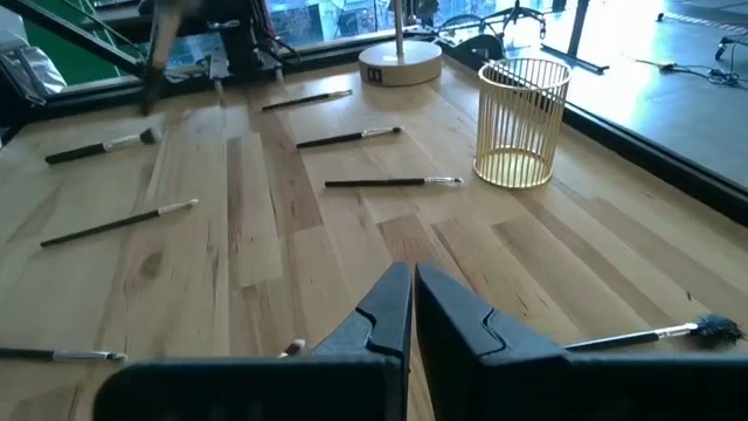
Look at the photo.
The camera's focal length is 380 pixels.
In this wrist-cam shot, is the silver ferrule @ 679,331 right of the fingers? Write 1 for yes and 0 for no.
1
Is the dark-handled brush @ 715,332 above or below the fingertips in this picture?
below
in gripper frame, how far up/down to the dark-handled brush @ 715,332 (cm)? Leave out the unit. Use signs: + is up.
-9.3
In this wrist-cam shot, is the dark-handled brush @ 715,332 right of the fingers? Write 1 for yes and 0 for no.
1
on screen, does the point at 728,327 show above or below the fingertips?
below
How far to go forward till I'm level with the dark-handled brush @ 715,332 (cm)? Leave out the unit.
9.4
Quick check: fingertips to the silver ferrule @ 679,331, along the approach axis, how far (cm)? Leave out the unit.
9.9
